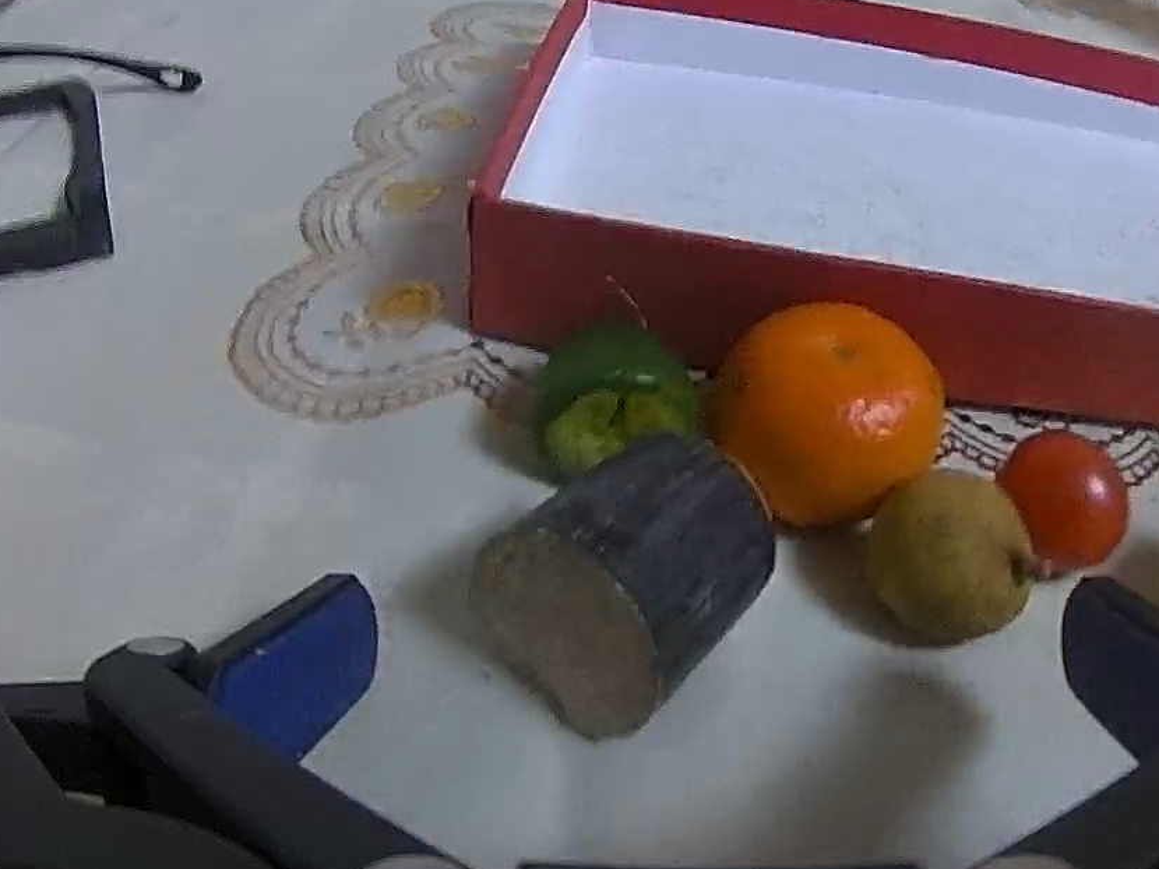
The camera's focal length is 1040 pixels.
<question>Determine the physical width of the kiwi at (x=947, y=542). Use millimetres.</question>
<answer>Approximately 28 mm.</answer>
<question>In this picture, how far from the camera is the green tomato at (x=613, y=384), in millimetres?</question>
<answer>Approximately 181 mm.</answer>
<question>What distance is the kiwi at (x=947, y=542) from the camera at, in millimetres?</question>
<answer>Approximately 164 mm.</answer>
